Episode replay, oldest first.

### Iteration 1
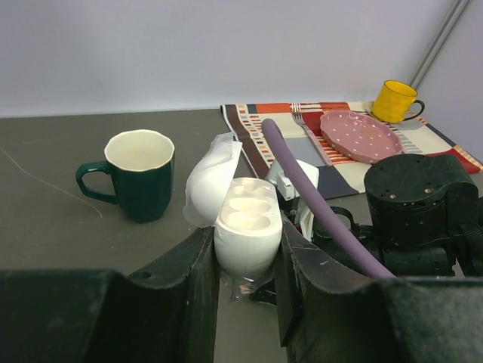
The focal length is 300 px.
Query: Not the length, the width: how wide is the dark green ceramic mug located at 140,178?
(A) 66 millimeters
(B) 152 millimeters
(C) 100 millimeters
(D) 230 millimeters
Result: C
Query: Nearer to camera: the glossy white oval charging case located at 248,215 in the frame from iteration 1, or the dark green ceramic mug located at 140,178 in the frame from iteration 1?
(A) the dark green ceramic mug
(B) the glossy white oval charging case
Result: B

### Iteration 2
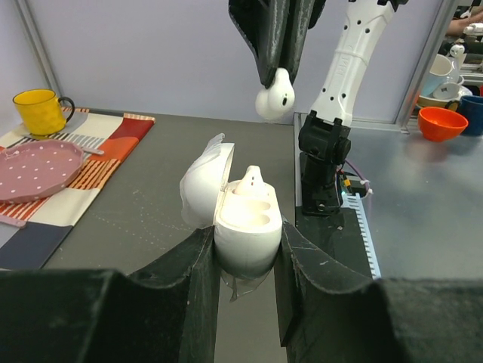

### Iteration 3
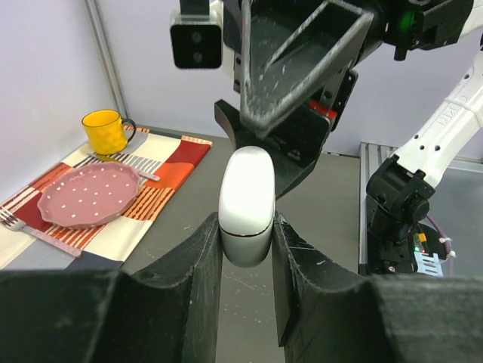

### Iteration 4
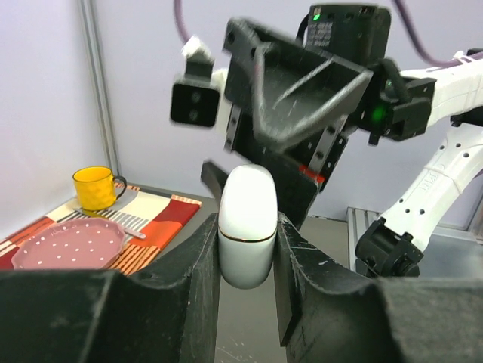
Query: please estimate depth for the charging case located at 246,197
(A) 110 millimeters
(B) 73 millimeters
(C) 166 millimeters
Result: A
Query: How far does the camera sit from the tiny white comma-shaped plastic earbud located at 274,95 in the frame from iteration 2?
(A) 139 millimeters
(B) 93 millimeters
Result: A
